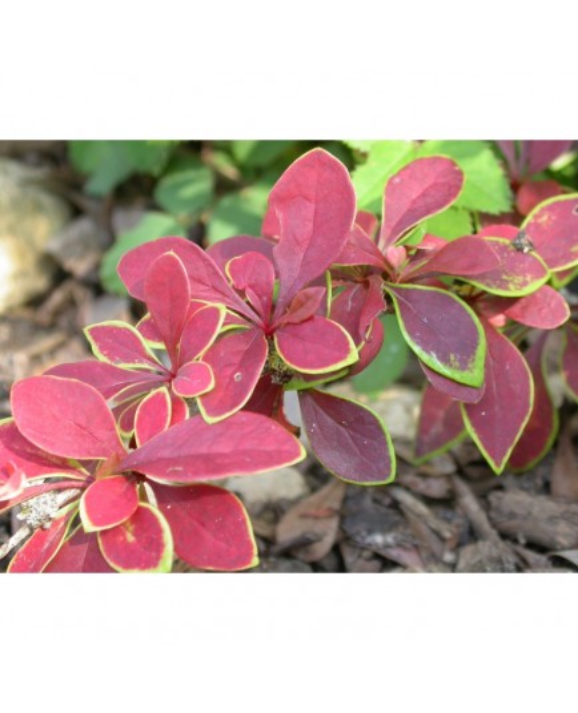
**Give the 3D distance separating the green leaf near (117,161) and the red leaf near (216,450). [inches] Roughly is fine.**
6 inches or so.

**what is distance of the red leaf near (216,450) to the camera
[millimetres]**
Close to 167 millimetres.

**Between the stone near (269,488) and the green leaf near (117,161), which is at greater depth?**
The green leaf, it's more distant.

